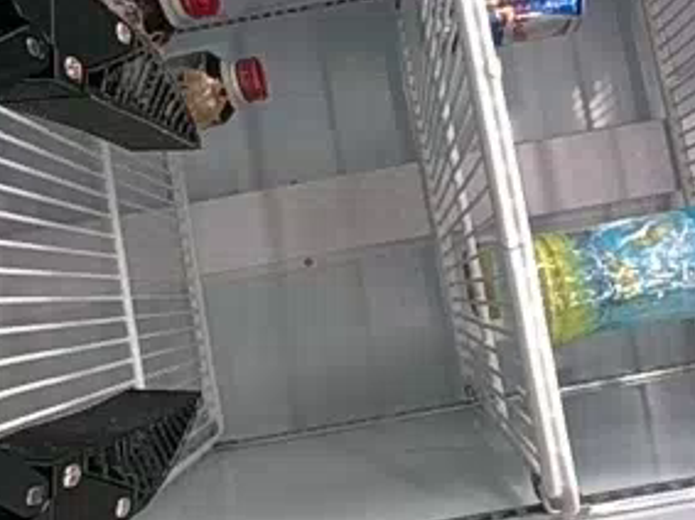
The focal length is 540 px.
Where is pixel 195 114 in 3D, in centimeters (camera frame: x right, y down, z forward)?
(-13.0, -12.5, 46.8)

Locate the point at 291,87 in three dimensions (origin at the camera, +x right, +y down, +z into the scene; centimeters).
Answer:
(-6.6, -20.5, 63.8)

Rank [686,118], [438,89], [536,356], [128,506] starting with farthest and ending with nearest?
[686,118] → [438,89] → [536,356] → [128,506]

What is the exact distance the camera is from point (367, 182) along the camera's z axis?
602 millimetres

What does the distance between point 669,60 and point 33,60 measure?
0.64 metres

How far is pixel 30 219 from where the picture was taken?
606mm

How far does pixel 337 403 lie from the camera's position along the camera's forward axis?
59.8cm

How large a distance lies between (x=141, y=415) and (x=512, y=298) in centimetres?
17.1

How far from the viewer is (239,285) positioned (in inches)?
24.58

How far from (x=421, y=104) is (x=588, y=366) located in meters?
0.35

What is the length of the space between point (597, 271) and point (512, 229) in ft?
0.22

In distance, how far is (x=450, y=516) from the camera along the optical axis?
0.30m

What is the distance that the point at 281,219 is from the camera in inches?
23.99

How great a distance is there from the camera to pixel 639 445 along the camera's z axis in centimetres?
35.2

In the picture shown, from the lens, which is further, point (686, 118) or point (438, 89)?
point (686, 118)

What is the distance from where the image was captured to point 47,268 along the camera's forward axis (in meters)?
0.61

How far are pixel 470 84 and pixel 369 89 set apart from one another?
1.267ft

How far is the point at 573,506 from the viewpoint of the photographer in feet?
0.81

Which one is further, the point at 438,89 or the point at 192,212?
the point at 192,212

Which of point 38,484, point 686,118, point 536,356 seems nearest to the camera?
point 38,484

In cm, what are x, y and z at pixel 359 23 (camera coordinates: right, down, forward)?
(1.5, -27.9, 62.9)

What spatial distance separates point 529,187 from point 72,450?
542 mm
